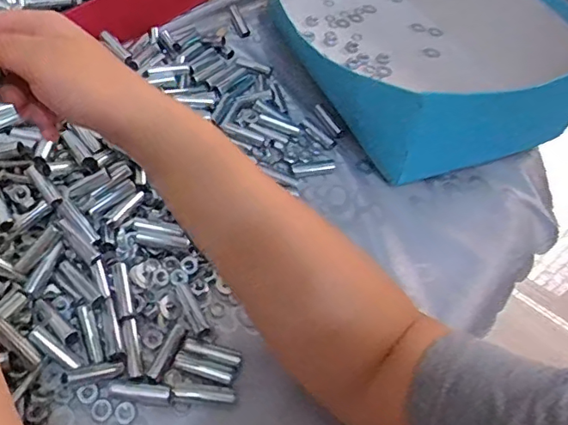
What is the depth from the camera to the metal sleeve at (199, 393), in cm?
33.6
